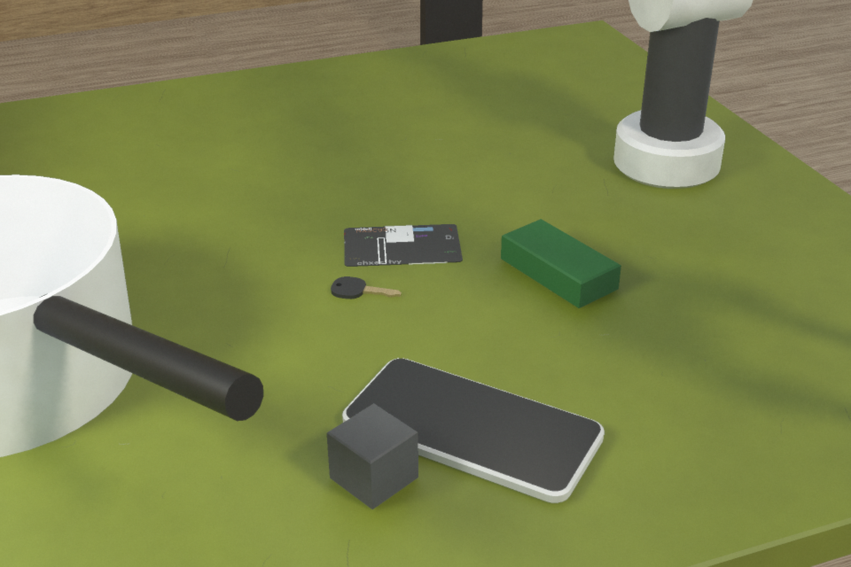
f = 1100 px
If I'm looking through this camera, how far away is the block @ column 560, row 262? 29.9 inches
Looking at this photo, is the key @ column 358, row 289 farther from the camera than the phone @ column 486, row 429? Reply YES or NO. YES
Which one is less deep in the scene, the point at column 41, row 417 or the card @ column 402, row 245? the point at column 41, row 417
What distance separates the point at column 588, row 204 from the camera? 34.3 inches
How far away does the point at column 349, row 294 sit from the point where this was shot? 29.9 inches
